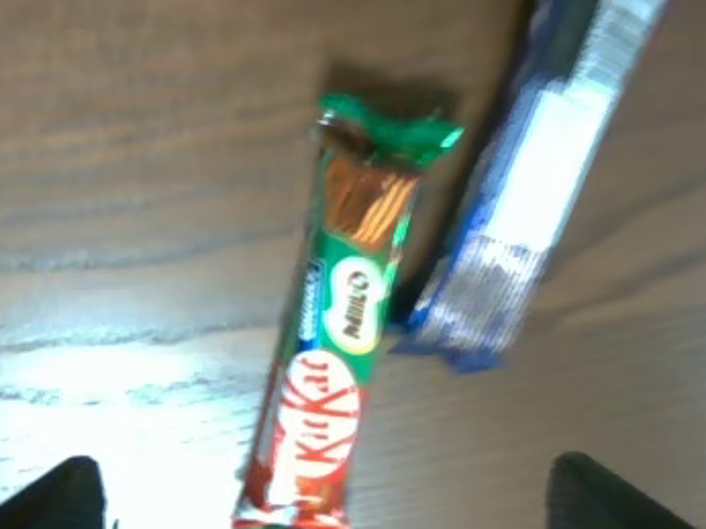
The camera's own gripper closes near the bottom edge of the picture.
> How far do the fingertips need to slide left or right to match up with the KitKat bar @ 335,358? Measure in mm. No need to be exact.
4 millimeters to the right
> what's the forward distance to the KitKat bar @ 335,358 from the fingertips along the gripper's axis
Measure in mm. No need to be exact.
89 millimeters
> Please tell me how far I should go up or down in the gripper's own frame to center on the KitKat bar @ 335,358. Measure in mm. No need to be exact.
32 millimeters down
